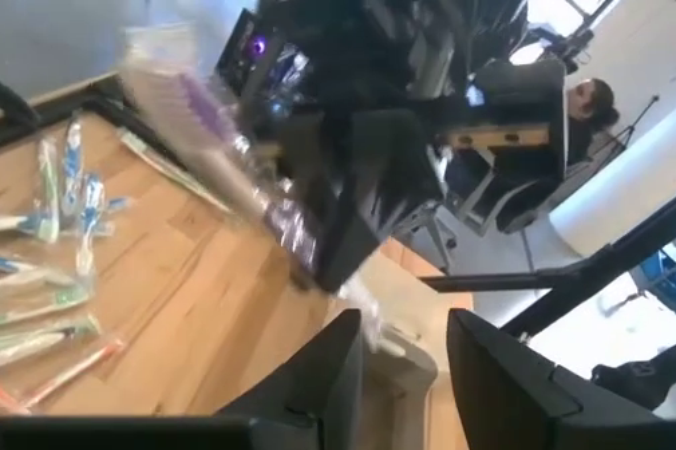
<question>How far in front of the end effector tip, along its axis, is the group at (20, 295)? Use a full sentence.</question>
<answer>To be level with the group at (20, 295), the gripper must still advance 25.0 cm.</answer>
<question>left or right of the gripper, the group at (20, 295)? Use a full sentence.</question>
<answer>To bring the tool in line with the group at (20, 295), nudge it left.</answer>
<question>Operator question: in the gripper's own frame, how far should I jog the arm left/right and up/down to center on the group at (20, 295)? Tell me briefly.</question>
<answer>Move 32.7 cm to the left and 11.9 cm down.</answer>
